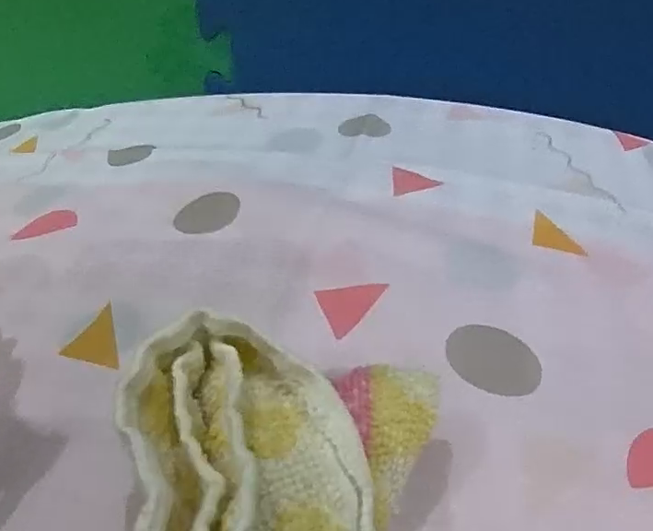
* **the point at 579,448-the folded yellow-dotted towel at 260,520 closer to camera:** The folded yellow-dotted towel at 260,520.
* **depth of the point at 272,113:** 363 mm.
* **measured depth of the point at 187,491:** 89 mm.
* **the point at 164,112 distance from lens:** 386 mm.
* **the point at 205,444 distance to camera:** 98 mm.
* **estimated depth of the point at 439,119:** 347 mm.
